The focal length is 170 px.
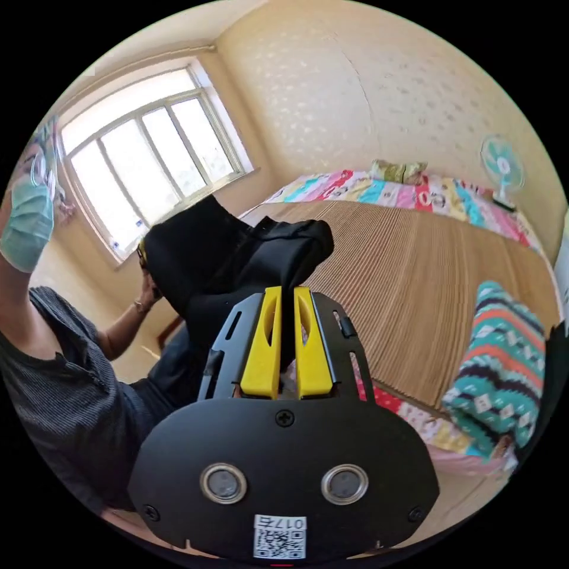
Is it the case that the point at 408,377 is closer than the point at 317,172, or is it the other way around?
the point at 408,377

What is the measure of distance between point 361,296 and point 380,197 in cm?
82.5

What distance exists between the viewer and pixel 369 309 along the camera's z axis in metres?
0.45

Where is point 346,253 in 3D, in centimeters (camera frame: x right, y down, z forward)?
(25.5, -13.9, 63.1)

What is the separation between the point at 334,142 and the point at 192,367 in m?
2.08

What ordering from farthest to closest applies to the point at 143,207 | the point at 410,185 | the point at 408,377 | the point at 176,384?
the point at 143,207, the point at 410,185, the point at 176,384, the point at 408,377

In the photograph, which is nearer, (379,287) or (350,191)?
(379,287)

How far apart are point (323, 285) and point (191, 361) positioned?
533 mm

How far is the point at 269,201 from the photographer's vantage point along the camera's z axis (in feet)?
4.71

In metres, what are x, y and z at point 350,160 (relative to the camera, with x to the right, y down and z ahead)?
(0.685, -1.292, 1.304)

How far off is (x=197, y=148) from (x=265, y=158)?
0.88m

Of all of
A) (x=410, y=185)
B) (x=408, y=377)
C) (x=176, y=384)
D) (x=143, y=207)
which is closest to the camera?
(x=408, y=377)

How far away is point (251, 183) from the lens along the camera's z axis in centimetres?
184.1

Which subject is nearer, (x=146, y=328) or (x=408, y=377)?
(x=408, y=377)

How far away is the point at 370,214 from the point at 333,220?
0.671ft

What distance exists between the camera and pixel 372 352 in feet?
1.19

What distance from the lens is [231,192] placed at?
1.74m

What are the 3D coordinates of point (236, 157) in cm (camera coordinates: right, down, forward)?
(-59.1, -167.0, 168.9)

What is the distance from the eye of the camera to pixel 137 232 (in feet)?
4.23

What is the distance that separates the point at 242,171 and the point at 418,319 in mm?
2333

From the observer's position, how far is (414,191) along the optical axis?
0.82 meters

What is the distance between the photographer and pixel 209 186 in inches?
65.07

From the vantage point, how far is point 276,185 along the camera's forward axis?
6.775 feet
